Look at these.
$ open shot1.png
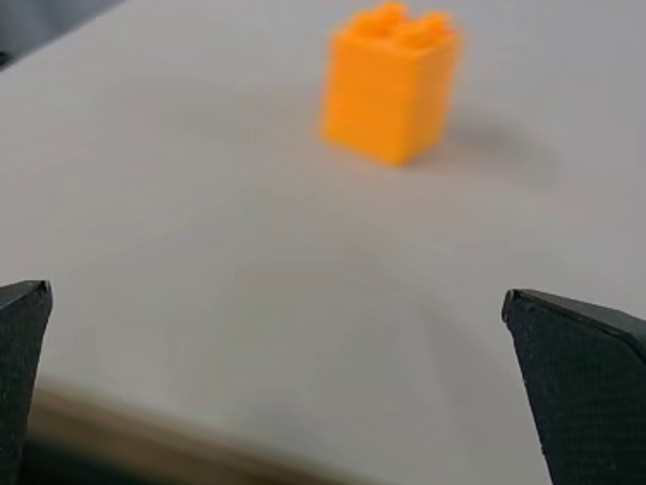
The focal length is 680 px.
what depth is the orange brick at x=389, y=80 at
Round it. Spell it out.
nine inches
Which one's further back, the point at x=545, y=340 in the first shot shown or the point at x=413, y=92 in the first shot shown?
the point at x=413, y=92 in the first shot shown
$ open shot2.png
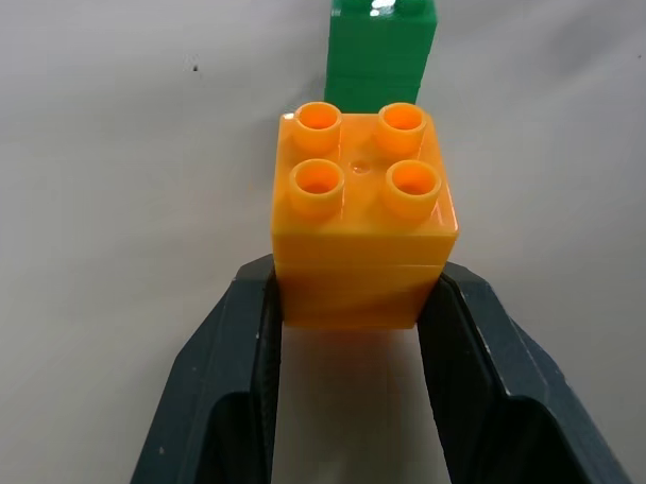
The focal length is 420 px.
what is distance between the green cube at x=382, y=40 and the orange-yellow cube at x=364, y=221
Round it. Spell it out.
three inches
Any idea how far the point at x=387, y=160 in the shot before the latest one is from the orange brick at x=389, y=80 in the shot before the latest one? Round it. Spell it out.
one inch
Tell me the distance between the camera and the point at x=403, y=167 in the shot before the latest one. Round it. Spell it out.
ten inches
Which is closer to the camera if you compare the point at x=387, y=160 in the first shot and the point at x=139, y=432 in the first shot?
the point at x=139, y=432 in the first shot
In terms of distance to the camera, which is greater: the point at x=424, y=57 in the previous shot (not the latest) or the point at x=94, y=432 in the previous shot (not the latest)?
the point at x=424, y=57 in the previous shot (not the latest)
